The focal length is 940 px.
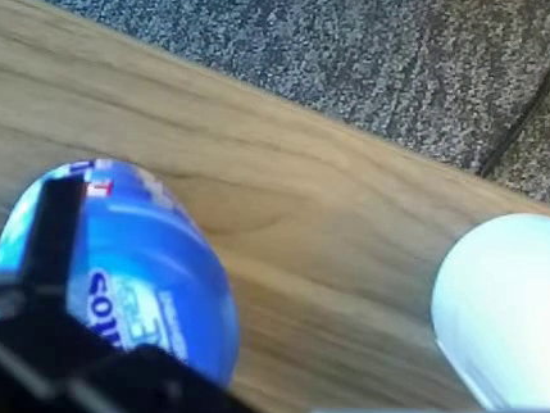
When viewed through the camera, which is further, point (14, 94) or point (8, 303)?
point (14, 94)

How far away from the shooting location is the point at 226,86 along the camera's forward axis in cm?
28.9

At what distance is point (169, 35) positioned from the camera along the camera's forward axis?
1.001 m

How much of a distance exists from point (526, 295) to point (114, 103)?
0.129m

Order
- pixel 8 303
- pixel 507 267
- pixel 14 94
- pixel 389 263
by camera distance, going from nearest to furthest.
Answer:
pixel 8 303 → pixel 507 267 → pixel 14 94 → pixel 389 263

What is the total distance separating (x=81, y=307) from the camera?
0.435ft

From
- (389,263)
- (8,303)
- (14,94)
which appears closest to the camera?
(8,303)

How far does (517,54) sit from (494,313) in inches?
34.64

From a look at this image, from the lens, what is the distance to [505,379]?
245mm

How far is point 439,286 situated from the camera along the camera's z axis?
0.992ft

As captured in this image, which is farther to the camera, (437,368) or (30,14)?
(437,368)

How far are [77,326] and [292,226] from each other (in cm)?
19.0

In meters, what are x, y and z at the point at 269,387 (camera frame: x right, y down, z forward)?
(-0.002, 0.057, 0.306)

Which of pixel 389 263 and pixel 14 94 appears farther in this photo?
pixel 389 263

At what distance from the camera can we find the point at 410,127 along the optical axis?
1.067 metres

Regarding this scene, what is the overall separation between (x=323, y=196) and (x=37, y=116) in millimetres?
93

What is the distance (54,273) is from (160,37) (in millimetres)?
903

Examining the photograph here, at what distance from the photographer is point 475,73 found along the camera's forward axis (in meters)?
1.075

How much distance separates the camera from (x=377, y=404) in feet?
1.029

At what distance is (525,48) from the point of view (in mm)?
1083

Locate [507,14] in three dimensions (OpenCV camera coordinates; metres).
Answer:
(0.259, -0.217, 1.074)

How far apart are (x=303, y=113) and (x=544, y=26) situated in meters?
0.860

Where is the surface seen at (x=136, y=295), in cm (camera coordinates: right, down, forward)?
(-2.8, 1.8, 18.8)
